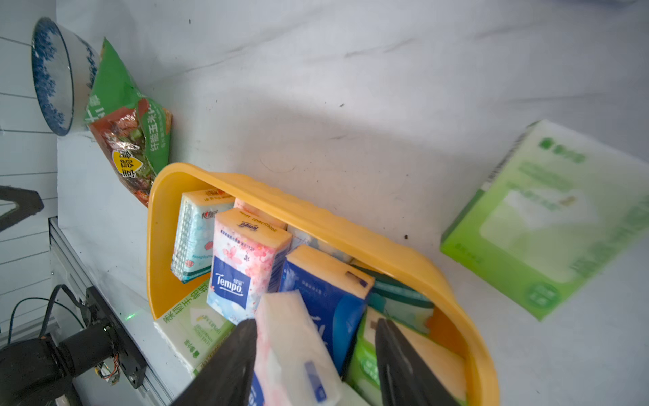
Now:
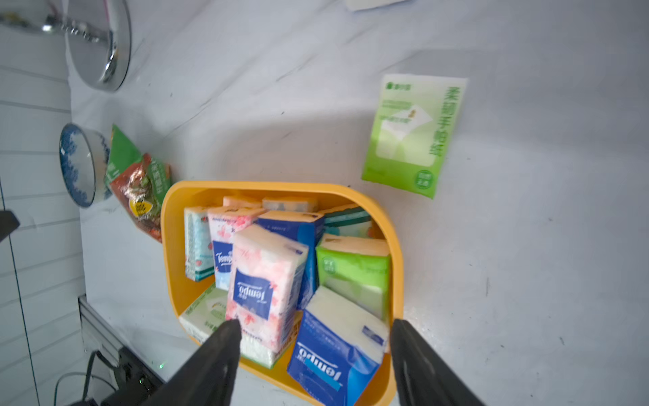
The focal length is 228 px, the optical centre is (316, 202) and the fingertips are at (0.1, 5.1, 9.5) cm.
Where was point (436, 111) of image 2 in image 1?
[613, 214]
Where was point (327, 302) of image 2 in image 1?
out of view
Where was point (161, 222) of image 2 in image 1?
[150, 198]
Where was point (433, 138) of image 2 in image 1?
[587, 250]
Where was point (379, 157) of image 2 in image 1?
[483, 238]
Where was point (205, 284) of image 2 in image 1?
[192, 286]
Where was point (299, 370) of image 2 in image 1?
out of view
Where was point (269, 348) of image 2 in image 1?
out of view
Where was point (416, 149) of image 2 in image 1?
[551, 252]
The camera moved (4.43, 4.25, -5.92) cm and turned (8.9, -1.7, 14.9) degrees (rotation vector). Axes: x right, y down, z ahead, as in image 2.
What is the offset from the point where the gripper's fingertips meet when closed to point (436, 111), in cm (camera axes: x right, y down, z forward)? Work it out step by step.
In image 1: (613, 214)
Lens distortion: small
Without the rotation = (613, 214) rotated by (-8.9, 1.7, -14.9) degrees = (627, 170)
Shift in x = 627 - 436 = 191 px
Pixels from centre = 627 - 316 = 311 px
Depth = (focal length × move right - pixels from centre × move ahead) / shift = (228 × 4.43 - 311 × (-5.92)) / 191 = (1010.04 - (-1841.12)) / 191 = 2851.16 / 191 = 14.9 cm
Right of the camera ≈ 7.9 cm
Down from the camera ≈ -5.6 cm
From the fingertips = (right, down, depth) - fingertips = (7.9, -5.6, 14.9) - (0.1, 5.1, 9.5) = (7.8, -10.7, 5.4) cm
Would closing now pinch that exact spot? no
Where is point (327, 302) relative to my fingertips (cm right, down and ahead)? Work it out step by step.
In image 1: out of view, so can't triangulate
Depth ≈ 15.1 cm
Right of the camera ≈ 0.7 cm
Down from the camera ≈ 6.2 cm
From the fingertips = (right, down, depth) - fingertips = (0.7, 6.2, 15.1) - (0.1, 5.1, 9.5) = (0.6, 1.1, 5.6) cm
Would closing now pinch that exact spot? no
